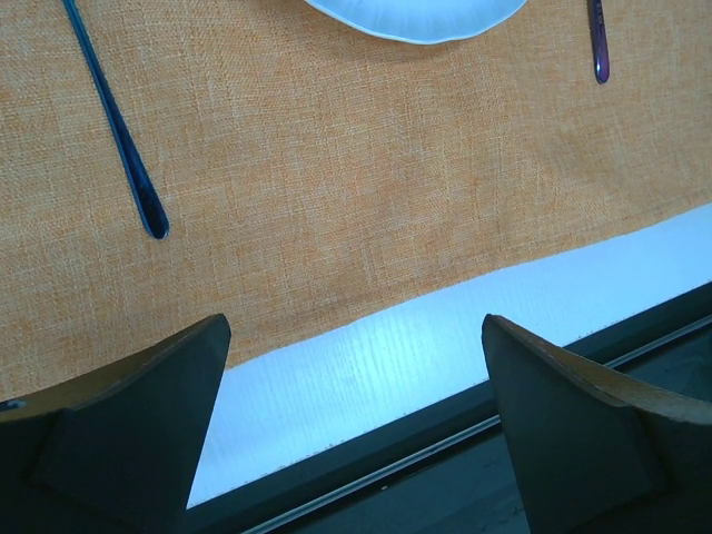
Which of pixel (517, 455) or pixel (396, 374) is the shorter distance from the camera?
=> pixel (517, 455)
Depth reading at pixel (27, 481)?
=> 6.1 cm
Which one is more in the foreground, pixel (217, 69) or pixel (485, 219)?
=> pixel (217, 69)
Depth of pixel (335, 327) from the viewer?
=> 24.9 cm
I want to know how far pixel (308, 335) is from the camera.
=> 24.4 cm
